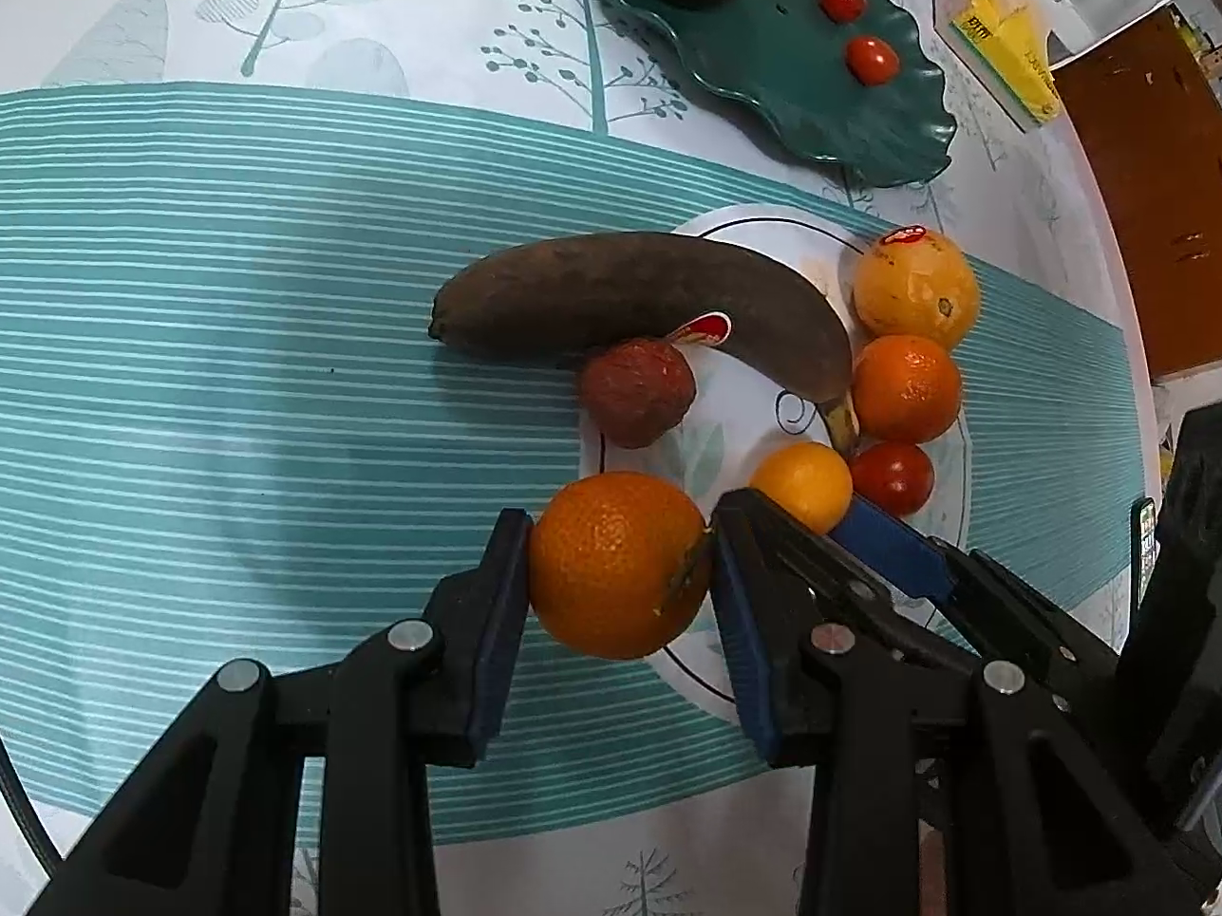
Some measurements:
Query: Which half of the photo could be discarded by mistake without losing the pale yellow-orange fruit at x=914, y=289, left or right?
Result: left
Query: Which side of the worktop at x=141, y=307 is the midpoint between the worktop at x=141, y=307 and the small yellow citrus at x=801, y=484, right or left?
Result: right
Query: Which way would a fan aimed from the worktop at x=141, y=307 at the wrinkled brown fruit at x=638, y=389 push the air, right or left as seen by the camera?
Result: right
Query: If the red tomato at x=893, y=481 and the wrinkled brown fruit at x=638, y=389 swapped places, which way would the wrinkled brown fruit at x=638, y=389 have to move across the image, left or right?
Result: right
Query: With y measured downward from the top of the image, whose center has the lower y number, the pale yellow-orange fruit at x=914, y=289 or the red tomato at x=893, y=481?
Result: the pale yellow-orange fruit
